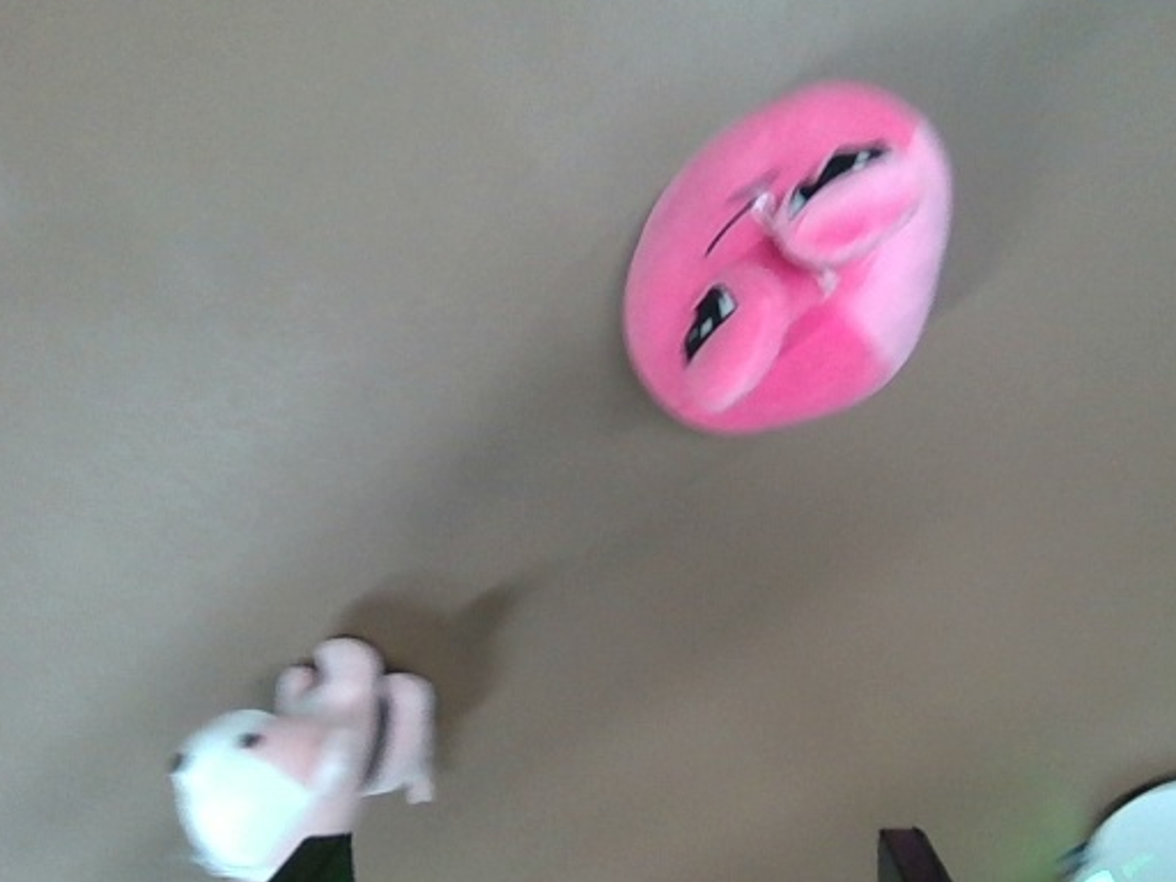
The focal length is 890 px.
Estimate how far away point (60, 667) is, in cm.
69.3
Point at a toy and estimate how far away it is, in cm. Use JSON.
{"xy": [779, 288], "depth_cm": 37.3}
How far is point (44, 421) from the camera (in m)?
0.601
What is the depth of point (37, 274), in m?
0.557
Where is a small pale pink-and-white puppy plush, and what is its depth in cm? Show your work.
Pixel: (285, 775)
Opposite edges: (186, 828), (430, 691)
Span in the image = √((430 − 186)² + (828 − 691)²) = 280 px
Real span ≈ 18.1 cm
Depth = focal length × real span / span in the image = 890 × 18.1 / 280 = 57.5 cm
